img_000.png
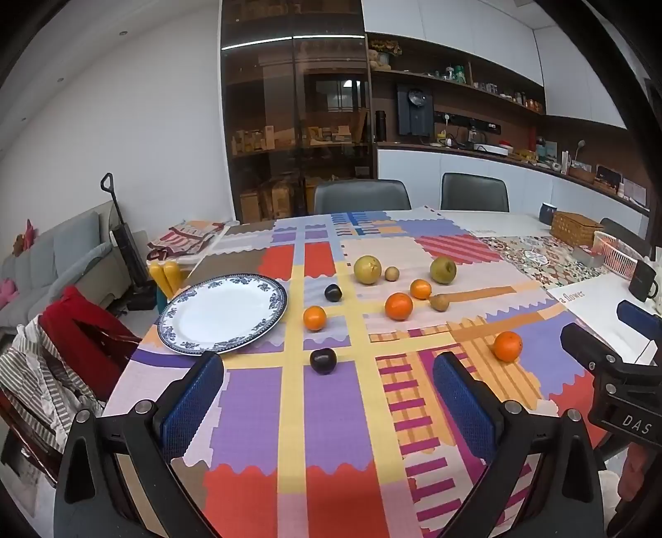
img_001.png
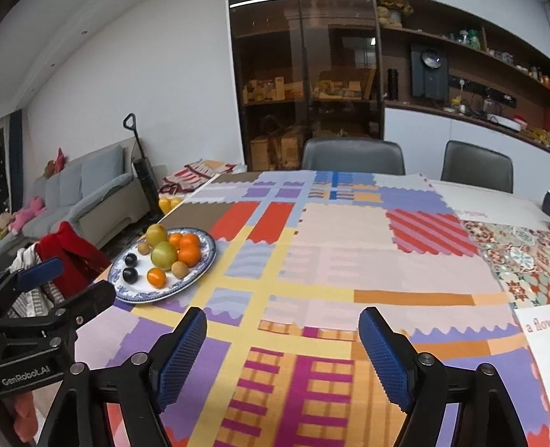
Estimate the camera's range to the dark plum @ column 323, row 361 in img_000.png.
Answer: I'd say 26.7 centimetres.
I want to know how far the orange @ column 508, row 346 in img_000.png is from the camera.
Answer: About 24.2 centimetres from the camera.
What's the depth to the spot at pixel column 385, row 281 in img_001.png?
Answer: I'd estimate 31.6 centimetres.
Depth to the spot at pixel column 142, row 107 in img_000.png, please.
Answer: About 116.0 centimetres.
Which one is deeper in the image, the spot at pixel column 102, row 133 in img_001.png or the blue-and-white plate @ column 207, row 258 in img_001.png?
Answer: The spot at pixel column 102, row 133 in img_001.png is deeper.
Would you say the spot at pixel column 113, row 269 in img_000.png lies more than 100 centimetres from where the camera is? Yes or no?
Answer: yes
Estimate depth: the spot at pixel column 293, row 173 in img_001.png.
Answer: The spot at pixel column 293, row 173 in img_001.png sits about 78.3 centimetres away.
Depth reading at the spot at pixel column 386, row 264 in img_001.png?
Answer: The depth is 34.8 centimetres.
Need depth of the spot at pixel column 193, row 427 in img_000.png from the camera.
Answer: It's 7.1 centimetres away.
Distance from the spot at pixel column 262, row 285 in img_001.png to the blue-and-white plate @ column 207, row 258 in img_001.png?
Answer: 11.2 centimetres
